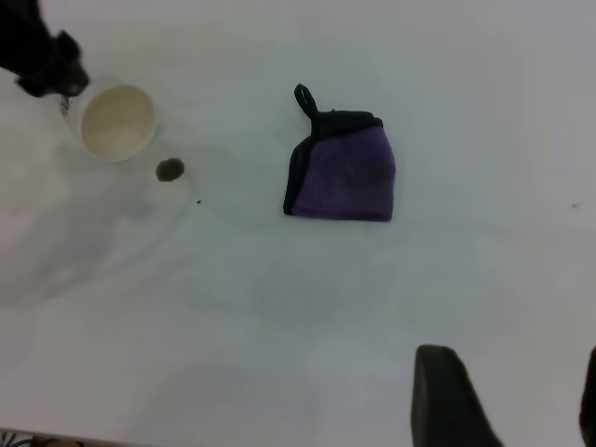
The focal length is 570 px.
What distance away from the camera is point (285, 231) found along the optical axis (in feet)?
1.839

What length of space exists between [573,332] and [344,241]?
8.29 inches

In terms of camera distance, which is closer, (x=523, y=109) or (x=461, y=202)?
(x=461, y=202)

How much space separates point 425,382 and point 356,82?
0.586 m

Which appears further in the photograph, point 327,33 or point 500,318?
point 327,33

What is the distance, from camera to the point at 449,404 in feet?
0.322

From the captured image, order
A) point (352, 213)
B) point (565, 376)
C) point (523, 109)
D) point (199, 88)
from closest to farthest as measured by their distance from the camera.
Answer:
point (565, 376) → point (352, 213) → point (523, 109) → point (199, 88)

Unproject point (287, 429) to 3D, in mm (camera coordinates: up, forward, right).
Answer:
(-166, 460, -9)

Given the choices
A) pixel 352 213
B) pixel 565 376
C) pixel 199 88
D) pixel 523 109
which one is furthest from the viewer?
pixel 199 88

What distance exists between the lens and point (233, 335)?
0.507 metres

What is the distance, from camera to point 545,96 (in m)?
0.623

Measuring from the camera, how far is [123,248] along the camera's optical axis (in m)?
0.567

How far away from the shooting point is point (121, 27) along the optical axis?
750 millimetres

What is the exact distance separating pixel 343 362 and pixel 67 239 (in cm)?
30.6

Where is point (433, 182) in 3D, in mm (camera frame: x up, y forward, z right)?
(42, 576, 136)

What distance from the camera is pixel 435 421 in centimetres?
9.4

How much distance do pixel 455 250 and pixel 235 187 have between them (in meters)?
0.230

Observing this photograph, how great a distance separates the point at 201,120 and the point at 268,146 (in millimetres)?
89

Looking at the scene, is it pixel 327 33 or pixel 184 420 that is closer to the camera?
pixel 184 420

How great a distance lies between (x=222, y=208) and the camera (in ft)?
1.909

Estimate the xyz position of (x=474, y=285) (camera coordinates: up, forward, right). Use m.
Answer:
(-0.055, 0.512, 0.158)

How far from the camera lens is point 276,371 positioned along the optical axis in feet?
1.595

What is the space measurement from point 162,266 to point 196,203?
0.077 metres
